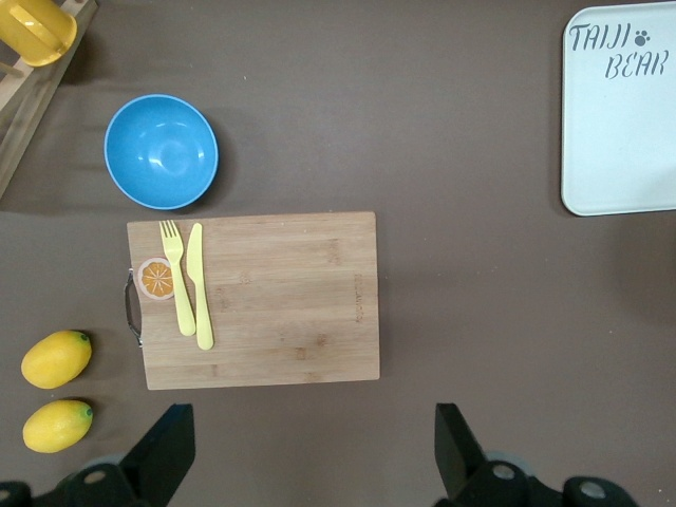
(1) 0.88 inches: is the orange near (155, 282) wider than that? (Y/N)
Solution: Y
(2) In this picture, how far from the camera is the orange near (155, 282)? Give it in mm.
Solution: 547 millimetres or so.
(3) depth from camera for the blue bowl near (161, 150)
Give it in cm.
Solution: I'd estimate 52.4 centimetres.
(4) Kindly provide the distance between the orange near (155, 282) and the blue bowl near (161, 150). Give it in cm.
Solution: About 17.4 centimetres.
